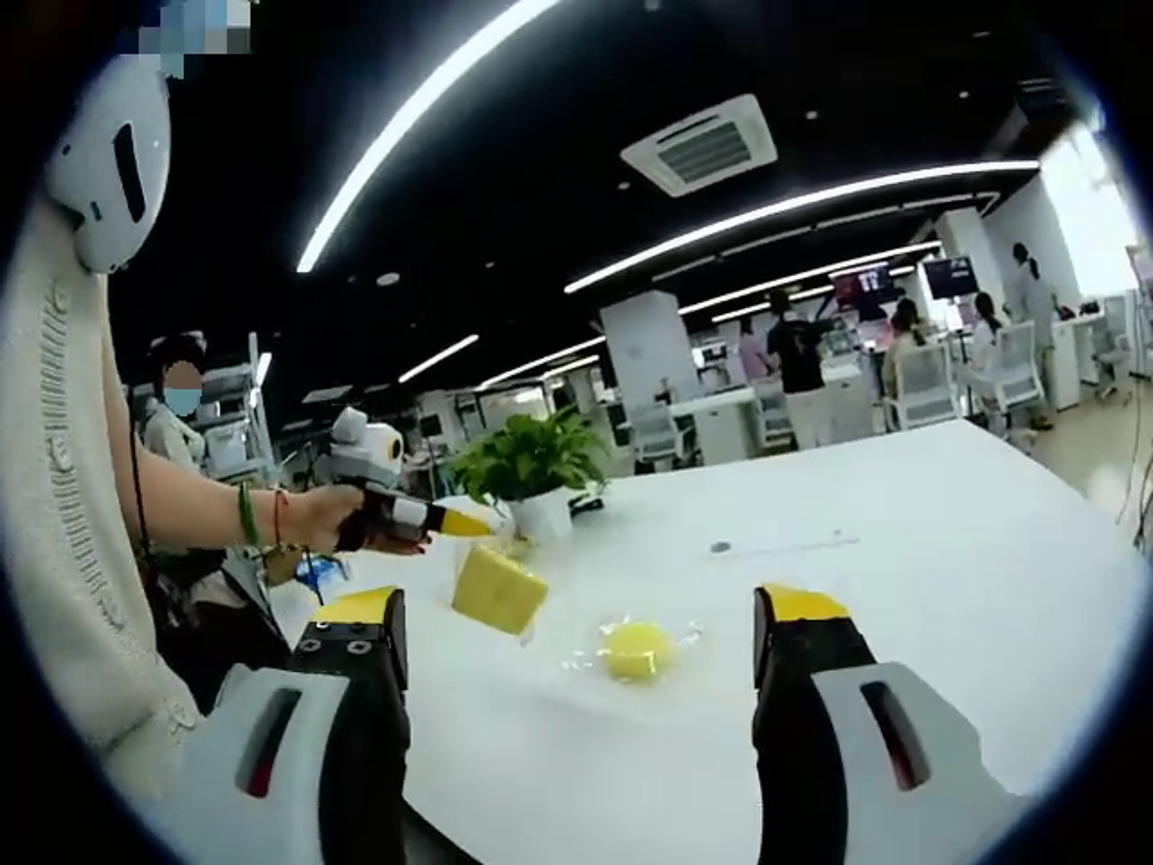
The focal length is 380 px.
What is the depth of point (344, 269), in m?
2.675
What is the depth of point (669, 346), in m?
5.477
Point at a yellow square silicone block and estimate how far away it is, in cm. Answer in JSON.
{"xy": [498, 593], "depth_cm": 34.4}
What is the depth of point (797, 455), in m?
0.999
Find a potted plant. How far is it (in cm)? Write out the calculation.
Location: (530, 460)
Edge pixels: (507, 501), (586, 422)
Size in the image = √((586 − 507)² + (501 − 422)²) = 112 px
True size ≈ 27.5 cm
Depth = focal length × true size ÷ size in the image = 380 × 27.5 ÷ 112 = 93.3 cm
